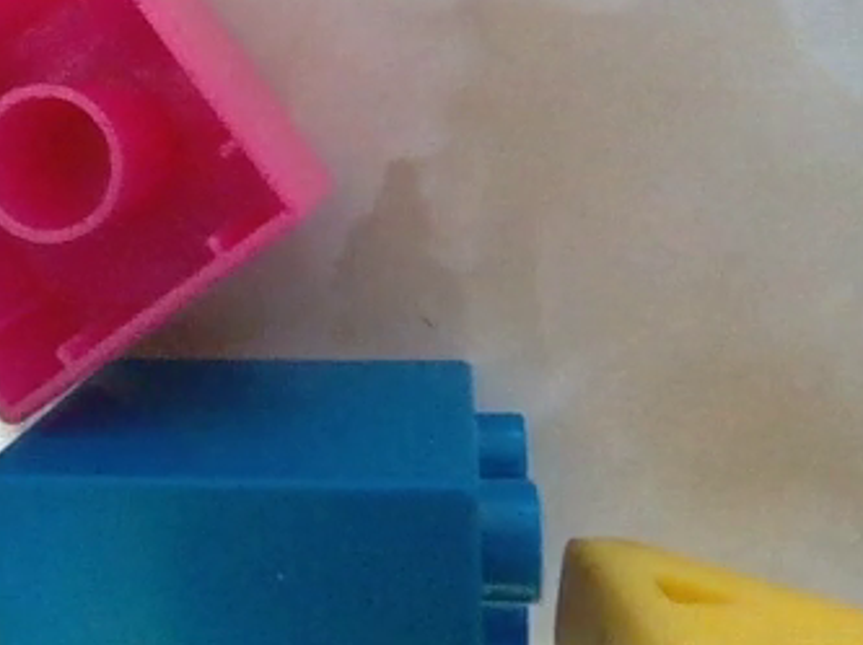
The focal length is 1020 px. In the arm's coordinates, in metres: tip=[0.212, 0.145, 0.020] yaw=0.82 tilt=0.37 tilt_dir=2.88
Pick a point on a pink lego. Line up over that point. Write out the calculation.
Pink lego: pixel (63, 154)
Spot straight below the gripper: (297, 590)
Gap right in the image: about -0.020 m
Gap up in the image: about 0.040 m
Image right, in the arm's axes = (cos(yaw), sin(yaw)) = (cos(0.82), sin(0.82)) = (0.682, 0.731)
Image up, in the arm's axes = (-sin(yaw), cos(yaw)) = (-0.731, 0.682)
Move = gap right * image right + gap up * image up = -0.020 * (0.682, 0.731) + 0.040 * (-0.731, 0.682) = (-0.043, 0.013) m
New position = tip + move = (0.212, 0.145) + (-0.043, 0.013) = (0.169, 0.158) m
Distance to move = sqrt((-0.043)^2 + 0.013^2) = 0.045 m
Lined up before the move (within 0.02 m)? 0.045 >= 0.02, so no
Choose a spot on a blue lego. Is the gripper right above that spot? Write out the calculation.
Blue lego: pixel (257, 571)
Spot straight below the gripper: (297, 590)
Gap right in the image: about 0.000 m
Gap up in the image: about 0.011 m
Image right, in the arm's axes = (cos(yaw), sin(yaw)) = (cos(0.82), sin(0.82)) = (0.682, 0.731)
Image up, in the arm's axes = (-sin(yaw), cos(yaw)) = (-0.731, 0.682)
Move = gap right * image right + gap up * image up = 0.000 * (0.682, 0.731) + 0.011 * (-0.731, 0.682) = (-0.008, 0.008) m
New position = tip + move = (0.212, 0.145) + (-0.008, 0.008) = (0.204, 0.153) m
Distance to move = sqrt((-0.008)^2 + 0.008^2) = 0.011 m
Lined up (within 0.02 m)? 0.011 < 0.02, so yes
